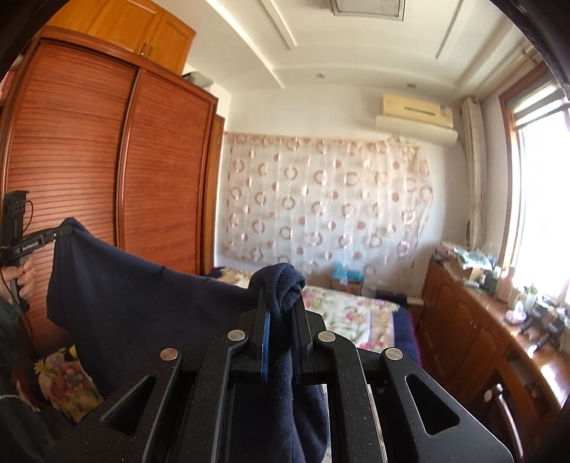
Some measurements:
Kindly provide the distance between the floral cover @ (349, 313) and the spot at (173, 216). Use cm. No need to be exact.
129 cm
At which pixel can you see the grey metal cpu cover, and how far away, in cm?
not in the image
Find the slatted wooden wardrobe and give the pixel.
(107, 160)
